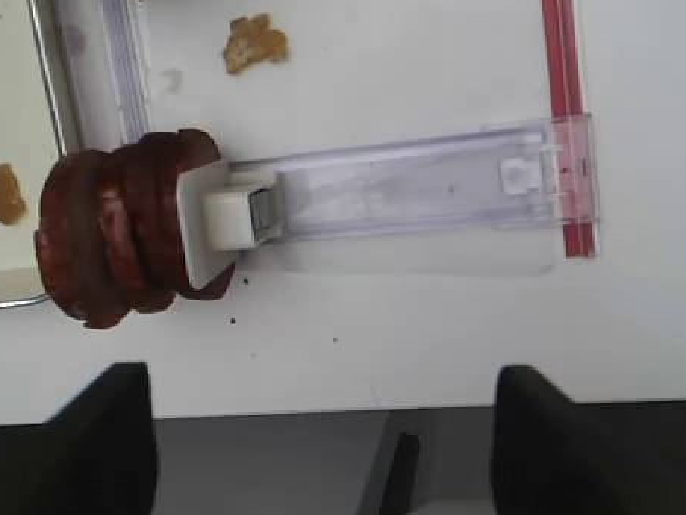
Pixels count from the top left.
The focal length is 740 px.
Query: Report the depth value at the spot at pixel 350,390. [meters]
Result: 0.303 m.
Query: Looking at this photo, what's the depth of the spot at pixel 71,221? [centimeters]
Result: 23.4 cm.
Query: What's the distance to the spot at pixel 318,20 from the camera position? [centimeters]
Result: 27.0 cm.
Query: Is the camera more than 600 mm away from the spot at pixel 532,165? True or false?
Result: False.
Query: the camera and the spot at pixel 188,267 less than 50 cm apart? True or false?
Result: True.
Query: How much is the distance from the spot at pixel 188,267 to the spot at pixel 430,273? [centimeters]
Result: 9.5 cm.
